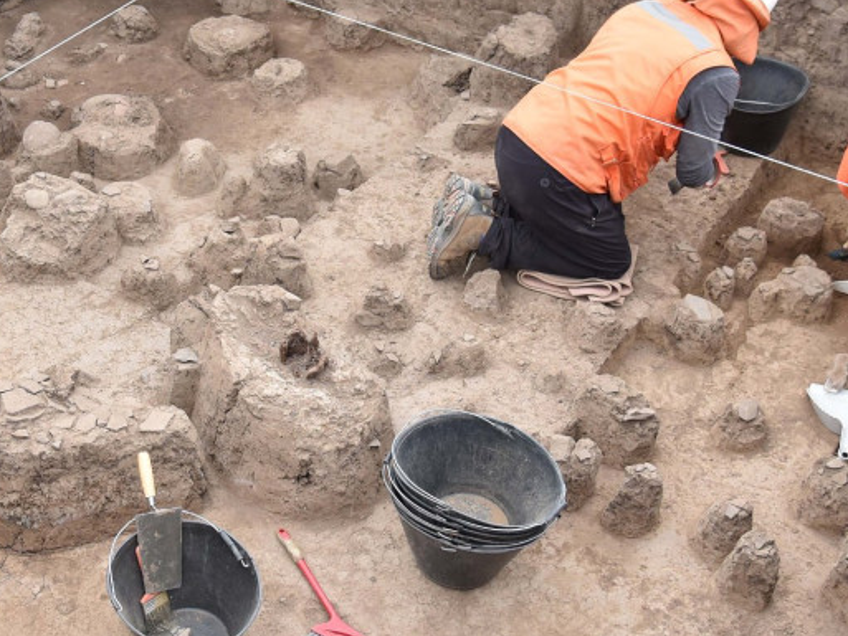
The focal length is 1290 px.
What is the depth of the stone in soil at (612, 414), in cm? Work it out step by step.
Opposite edges: (615, 375), (615, 465)
Physical size ≈ 31.1 cm
Apparent size = 465 - 375 = 90 px
Depth = focal length * physical size / apparent size = 1290 * 31.1 / 90 = 445.8 cm
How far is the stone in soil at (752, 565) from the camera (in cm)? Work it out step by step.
Opposite edges: (754, 530), (754, 610)
Physical size ≈ 24.9 cm
Apparent size = 610 - 530 = 80 px
Depth = focal length * physical size / apparent size = 1290 * 24.9 / 80 = 401.5 cm
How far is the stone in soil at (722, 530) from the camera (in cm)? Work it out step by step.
Opposite edges: (747, 501), (698, 554)
Physical size ≈ 23.3 cm
Apparent size = sqrt((747 - 698)^2 + (554 - 501)^2) = 72 px
Depth = focal length * physical size / apparent size = 1290 * 23.3 / 72 = 417.5 cm
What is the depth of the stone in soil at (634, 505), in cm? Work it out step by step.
Opposite edges: (632, 464), (631, 538)
Physical size ≈ 24.1 cm
Apparent size = sqrt((632 - 631)^2 + (538 - 464)^2) = 74 px
Depth = focal length * physical size / apparent size = 1290 * 24.1 / 74 = 420.1 cm
